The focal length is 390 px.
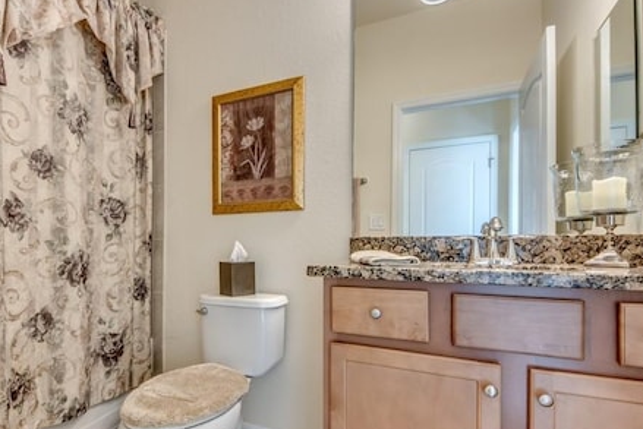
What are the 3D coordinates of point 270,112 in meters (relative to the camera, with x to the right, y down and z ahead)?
(-0.24, -0.46, 1.77)

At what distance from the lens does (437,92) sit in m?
1.57

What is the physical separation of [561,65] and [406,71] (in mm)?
491

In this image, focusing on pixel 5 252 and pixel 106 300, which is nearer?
pixel 5 252

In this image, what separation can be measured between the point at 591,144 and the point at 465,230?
0.43 m

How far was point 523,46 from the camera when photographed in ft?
4.91

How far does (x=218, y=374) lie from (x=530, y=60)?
1.54m

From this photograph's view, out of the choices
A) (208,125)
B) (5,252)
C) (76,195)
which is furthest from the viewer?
(208,125)

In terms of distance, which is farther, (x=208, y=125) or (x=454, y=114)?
(x=208, y=125)

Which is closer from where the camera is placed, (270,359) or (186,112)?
(270,359)

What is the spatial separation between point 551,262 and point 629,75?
0.58m

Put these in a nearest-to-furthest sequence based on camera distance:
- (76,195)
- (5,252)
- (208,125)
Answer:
(5,252) → (76,195) → (208,125)

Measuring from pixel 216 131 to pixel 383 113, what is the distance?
30.7 inches

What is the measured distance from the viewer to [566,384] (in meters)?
0.86

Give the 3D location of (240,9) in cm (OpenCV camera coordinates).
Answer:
(-39, -95, 186)

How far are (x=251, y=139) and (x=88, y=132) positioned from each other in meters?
0.71

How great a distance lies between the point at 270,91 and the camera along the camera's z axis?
69.7 inches

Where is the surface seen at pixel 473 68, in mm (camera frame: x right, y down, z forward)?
(527, -515, 1534)

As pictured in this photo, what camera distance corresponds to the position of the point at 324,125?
1.70m

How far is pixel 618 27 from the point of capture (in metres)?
1.36

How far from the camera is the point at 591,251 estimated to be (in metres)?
1.31

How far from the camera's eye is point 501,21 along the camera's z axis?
5.01ft

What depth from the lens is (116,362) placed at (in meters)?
1.66
